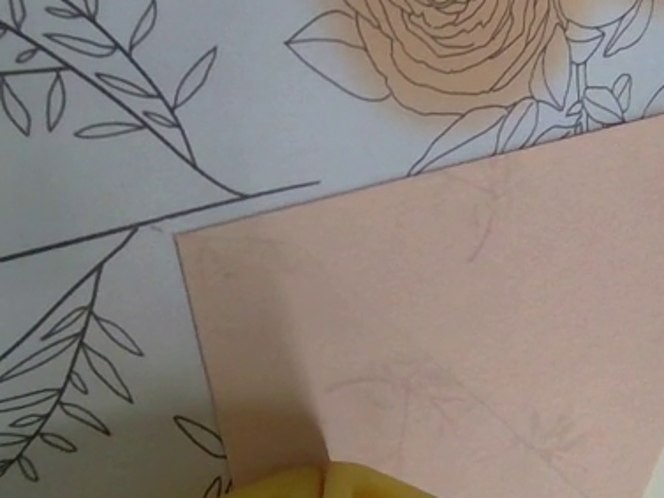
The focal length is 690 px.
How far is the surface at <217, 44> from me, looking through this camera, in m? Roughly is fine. 0.08 m
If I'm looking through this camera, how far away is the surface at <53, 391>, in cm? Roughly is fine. 8 cm
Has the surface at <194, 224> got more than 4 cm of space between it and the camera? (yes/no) Yes
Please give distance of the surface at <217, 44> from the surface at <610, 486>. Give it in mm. 97 mm
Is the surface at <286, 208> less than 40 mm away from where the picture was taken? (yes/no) No
